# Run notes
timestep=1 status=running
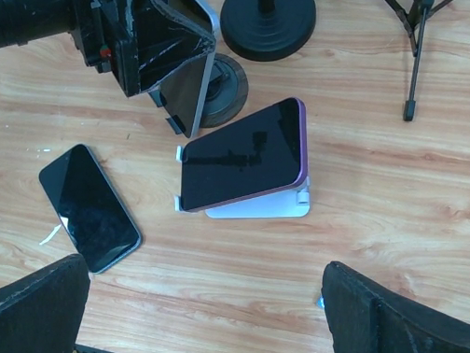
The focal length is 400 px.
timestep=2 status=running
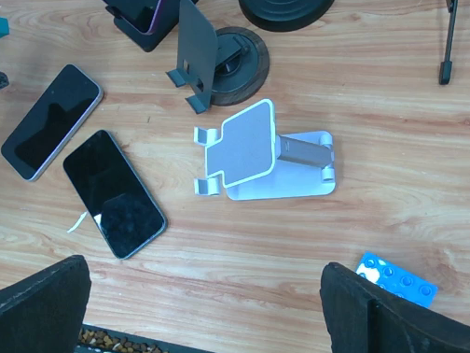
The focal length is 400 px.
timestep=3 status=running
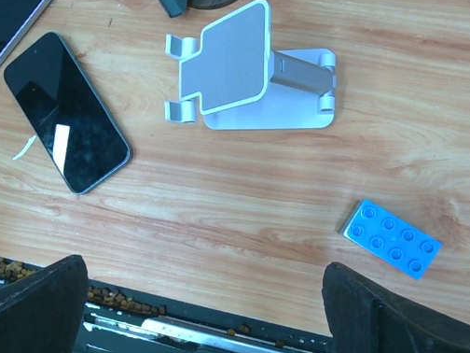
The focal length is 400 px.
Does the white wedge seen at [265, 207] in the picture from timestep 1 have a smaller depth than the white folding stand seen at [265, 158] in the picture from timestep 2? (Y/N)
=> N
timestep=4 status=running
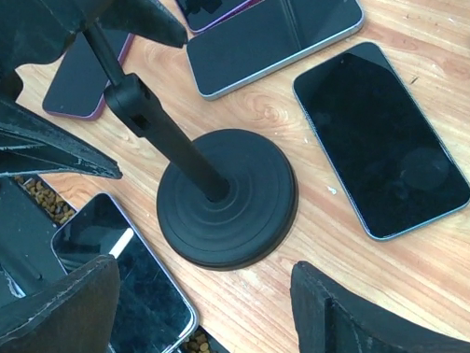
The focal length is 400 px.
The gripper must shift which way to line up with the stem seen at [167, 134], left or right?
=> left
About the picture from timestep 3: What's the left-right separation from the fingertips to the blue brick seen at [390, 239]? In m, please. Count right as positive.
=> 0.133
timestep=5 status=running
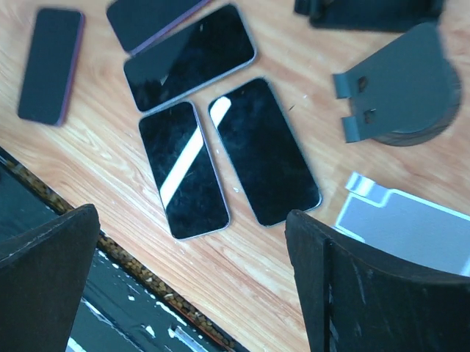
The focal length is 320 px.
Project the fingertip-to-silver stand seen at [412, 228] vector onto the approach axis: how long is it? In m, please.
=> 0.036
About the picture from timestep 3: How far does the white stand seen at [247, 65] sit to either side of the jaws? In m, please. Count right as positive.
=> 0.024
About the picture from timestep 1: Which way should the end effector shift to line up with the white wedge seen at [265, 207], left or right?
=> right
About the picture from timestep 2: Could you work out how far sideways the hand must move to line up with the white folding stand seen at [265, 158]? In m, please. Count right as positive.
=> 0.044
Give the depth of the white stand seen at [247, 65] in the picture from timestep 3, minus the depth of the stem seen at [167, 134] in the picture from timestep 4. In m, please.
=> 0.043
